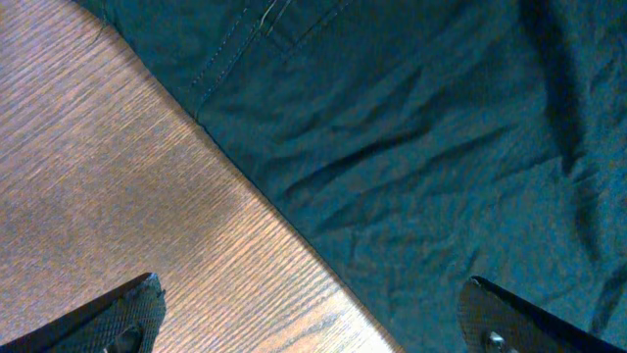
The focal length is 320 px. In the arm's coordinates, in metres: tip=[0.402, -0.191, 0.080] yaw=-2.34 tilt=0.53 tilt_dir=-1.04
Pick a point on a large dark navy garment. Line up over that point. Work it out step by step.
Large dark navy garment: pixel (416, 118)
Going straight down, the gripper lands at: (286, 248)
Error right in the picture: about 0.084 m
Error up in the picture: about 0.081 m
Picture right, in the arm's axes = (cos(yaw), sin(yaw)) = (cos(-2.34), sin(-2.34)) = (-0.696, -0.718)
Picture up, in the arm's axes = (-sin(yaw), cos(yaw)) = (0.718, -0.696)
Move = error right * picture right + error up * picture up = 0.084 * (-0.696, -0.718) + 0.081 * (0.718, -0.696) = (0.000, -0.117) m
Target = tip + move = (0.402, -0.191) + (0.000, -0.117) = (0.402, -0.308) m
Distance to move = sqrt(0.000^2 + (-0.117)^2) = 0.117 m
Lined up already (within 0.02 m)? 0.117 >= 0.02, so no
